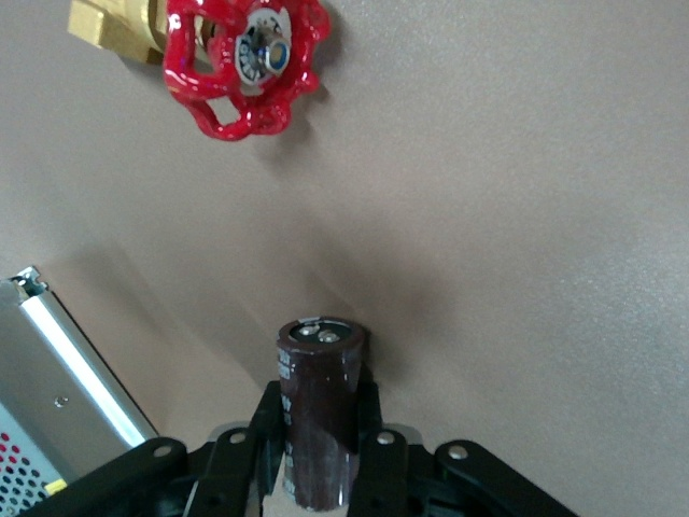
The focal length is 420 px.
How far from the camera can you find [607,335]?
0.138 metres

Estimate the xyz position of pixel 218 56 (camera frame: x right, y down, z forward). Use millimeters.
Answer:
(-29, -47, 94)

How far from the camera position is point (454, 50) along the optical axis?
12.3 centimetres

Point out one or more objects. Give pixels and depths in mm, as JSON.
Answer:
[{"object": "dark capacitor", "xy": [320, 404], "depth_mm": 134}]

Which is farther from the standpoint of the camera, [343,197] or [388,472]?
[343,197]

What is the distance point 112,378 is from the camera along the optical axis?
0.616ft

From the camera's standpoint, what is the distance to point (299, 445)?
13.8 cm

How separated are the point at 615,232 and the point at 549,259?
0.020 m

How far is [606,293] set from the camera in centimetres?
13.4

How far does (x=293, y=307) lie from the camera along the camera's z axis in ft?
0.523

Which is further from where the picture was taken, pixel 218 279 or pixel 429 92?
pixel 218 279

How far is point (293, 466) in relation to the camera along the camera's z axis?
0.142 metres

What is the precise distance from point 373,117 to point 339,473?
0.389 feet

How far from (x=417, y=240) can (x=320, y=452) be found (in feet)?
0.255

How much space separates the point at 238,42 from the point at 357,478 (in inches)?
4.11

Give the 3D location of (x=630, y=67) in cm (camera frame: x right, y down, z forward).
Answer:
(7.9, -5.4, 11.5)

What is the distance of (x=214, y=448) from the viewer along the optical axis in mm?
113

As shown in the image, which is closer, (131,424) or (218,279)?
(218,279)
